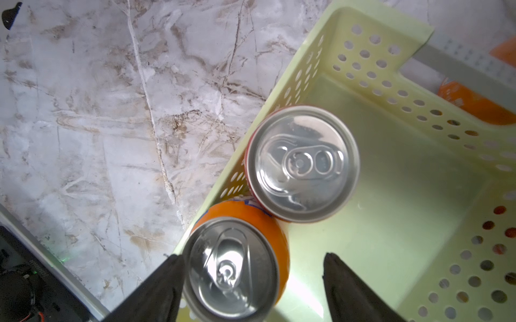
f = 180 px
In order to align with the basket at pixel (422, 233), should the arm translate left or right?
Right.

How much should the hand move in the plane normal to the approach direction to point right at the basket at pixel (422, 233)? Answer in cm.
Right by 16.6 cm, down by 5.3 cm.

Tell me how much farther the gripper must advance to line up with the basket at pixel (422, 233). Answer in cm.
6.9 cm.

